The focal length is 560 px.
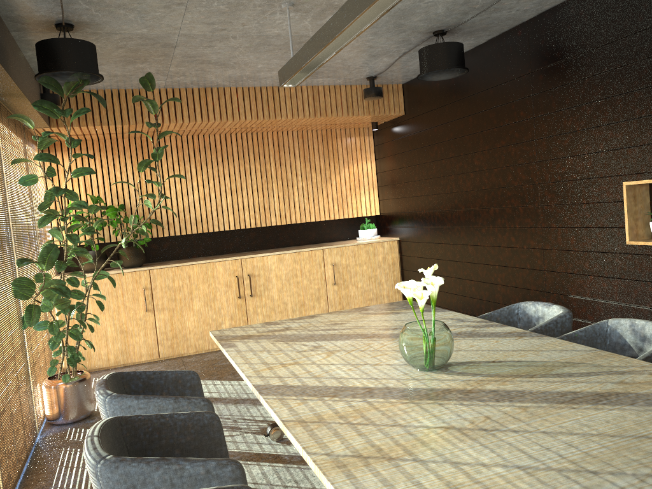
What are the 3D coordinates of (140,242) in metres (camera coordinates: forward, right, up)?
(7.71, -2.53, 0.03)

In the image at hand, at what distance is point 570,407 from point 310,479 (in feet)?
6.95

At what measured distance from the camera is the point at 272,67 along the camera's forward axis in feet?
21.2

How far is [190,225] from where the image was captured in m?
8.46

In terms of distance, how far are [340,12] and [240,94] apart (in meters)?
4.15

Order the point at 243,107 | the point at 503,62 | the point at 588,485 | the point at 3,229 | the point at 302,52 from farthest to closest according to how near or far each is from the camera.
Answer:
the point at 243,107 → the point at 503,62 → the point at 3,229 → the point at 302,52 → the point at 588,485

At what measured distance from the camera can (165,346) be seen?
7.61 meters

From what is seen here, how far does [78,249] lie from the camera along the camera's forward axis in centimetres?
516

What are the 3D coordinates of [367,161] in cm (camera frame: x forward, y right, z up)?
(917, 67, 135)

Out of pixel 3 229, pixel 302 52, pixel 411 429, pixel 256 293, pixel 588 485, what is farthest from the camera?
pixel 256 293

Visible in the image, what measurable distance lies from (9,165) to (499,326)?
4.53 meters

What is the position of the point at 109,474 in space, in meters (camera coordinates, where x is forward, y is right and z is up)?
(2.23, -0.85, -0.91)

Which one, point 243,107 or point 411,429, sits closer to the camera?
point 411,429

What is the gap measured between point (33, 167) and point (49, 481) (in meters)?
3.93

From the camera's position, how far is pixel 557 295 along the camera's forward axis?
5.59 m

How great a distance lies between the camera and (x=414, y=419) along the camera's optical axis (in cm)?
234

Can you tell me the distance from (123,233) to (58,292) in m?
3.22

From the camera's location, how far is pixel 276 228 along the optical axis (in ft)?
29.2

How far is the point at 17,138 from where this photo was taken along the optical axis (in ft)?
19.2

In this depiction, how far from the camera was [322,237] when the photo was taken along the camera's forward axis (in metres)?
9.16

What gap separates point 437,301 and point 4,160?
214 inches

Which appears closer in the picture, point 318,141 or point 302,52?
point 302,52

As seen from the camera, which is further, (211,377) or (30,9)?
(211,377)
